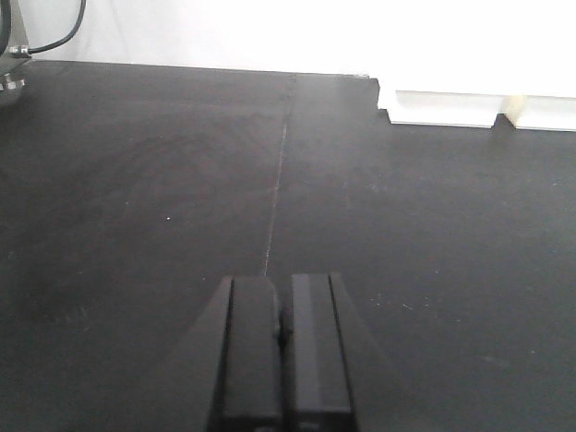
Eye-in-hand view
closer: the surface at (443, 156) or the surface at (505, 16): The surface at (443, 156)
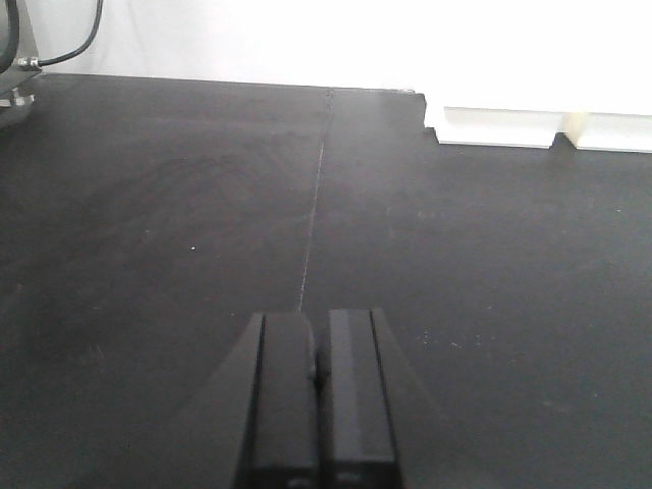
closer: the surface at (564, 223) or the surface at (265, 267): The surface at (265, 267)
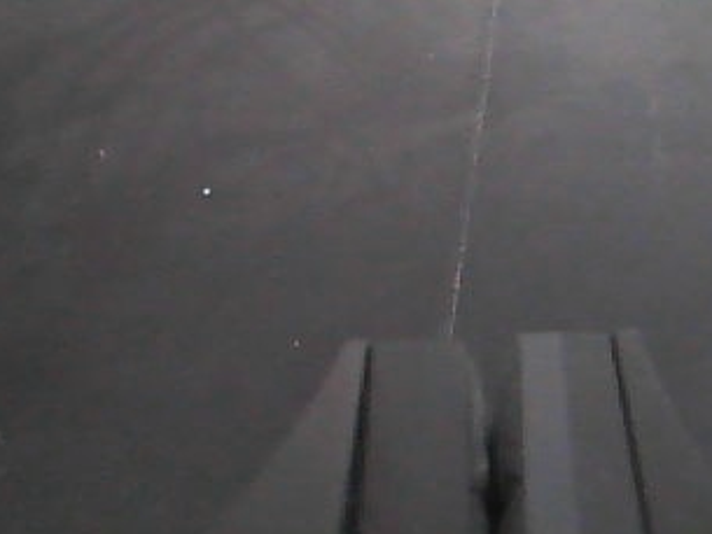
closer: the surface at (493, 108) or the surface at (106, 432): The surface at (106, 432)
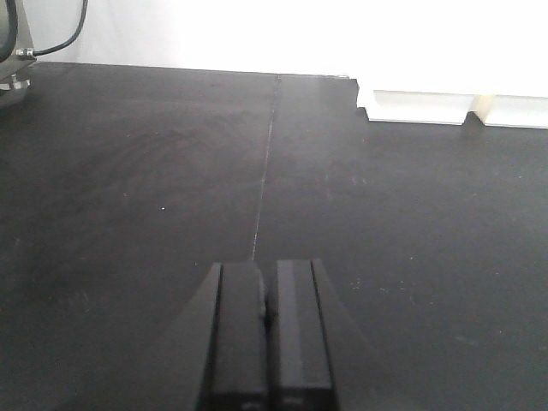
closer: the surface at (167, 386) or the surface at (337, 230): The surface at (167, 386)
